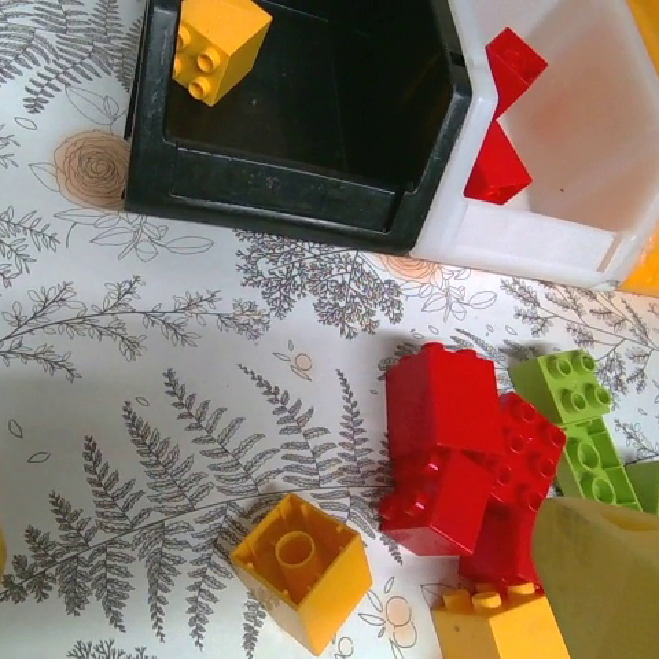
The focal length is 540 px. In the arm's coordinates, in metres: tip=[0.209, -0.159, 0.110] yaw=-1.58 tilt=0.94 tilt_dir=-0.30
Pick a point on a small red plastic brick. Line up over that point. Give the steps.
Small red plastic brick: at (434, 511)
Going straight down, the gripper lands at: (159, 549)
Gap right in the picture ≈ 0.087 m
Gap up in the picture ≈ 0.012 m
Picture right, in the arm's axes = (cos(yaw), sin(yaw)) = (cos(-1.58), sin(-1.58)) = (-0.009, -1.000)
Picture up, in the arm's axes = (-sin(yaw), cos(yaw)) = (1.000, -0.009)
Move = gap right * picture right + gap up * picture up = 0.087 * (-0.009, -1.000) + 0.012 * (1.000, -0.009) = (0.011, -0.087) m
Goal = tip + move = (0.209, -0.159) + (0.011, -0.087) = (0.220, -0.246) m
Length of the move = sqrt(0.011^2 + (-0.087)^2) = 0.088 m
Lined up already (within 0.02 m)? 0.088 >= 0.02, so no
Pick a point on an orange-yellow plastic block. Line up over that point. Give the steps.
Orange-yellow plastic block: at (299, 562)
Going straight down, the gripper lands at: (159, 549)
Gap right in the picture ≈ 0.043 m
Gap up in the picture ≈ -0.004 m
Picture right, in the arm's axes = (cos(yaw), sin(yaw)) = (cos(-1.58), sin(-1.58)) = (-0.009, -1.000)
Picture up, in the arm's axes = (-sin(yaw), cos(yaw)) = (1.000, -0.009)
Move = gap right * picture right + gap up * picture up = 0.043 * (-0.009, -1.000) + (-0.004) * (1.000, -0.009) = (-0.004, -0.043) m
Goal = tip + move = (0.209, -0.159) + (-0.004, -0.043) = (0.205, -0.202) m
Length of the move = sqrt((-0.004)^2 + (-0.043)^2) = 0.043 m
Lined up already (within 0.02 m)? 0.043 >= 0.02, so no
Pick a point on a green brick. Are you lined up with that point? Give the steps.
Green brick: at (559, 383)
Going straight down, the gripper lands at: (159, 549)
Gap right in the picture ≈ 0.172 m
Gap up in the picture ≈ 0.070 m
Picture right, in the arm's axes = (cos(yaw), sin(yaw)) = (cos(-1.58), sin(-1.58)) = (-0.009, -1.000)
Picture up, in the arm's axes = (-sin(yaw), cos(yaw)) = (1.000, -0.009)
Move = gap right * picture right + gap up * picture up = 0.172 * (-0.009, -1.000) + 0.070 * (1.000, -0.009) = (0.068, -0.173) m
Goal = tip + move = (0.209, -0.159) + (0.068, -0.173) = (0.277, -0.332) m
Length of the move = sqrt(0.068^2 + (-0.173)^2) = 0.186 m
Lined up (within 0.02 m)? 0.186 >= 0.02, so no
